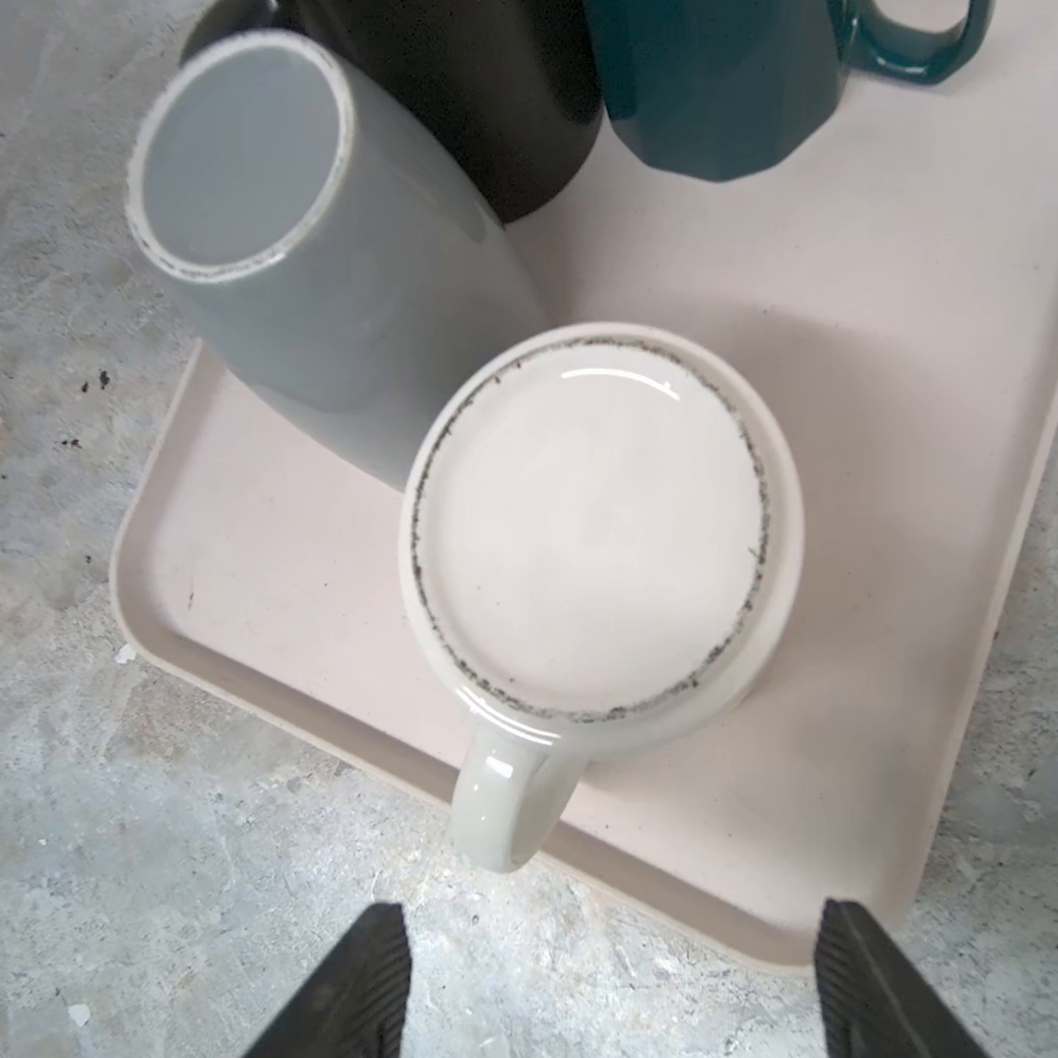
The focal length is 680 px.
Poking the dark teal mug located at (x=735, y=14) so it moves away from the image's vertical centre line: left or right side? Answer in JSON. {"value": "left"}
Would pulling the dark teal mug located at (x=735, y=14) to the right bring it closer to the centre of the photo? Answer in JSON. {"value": "no"}
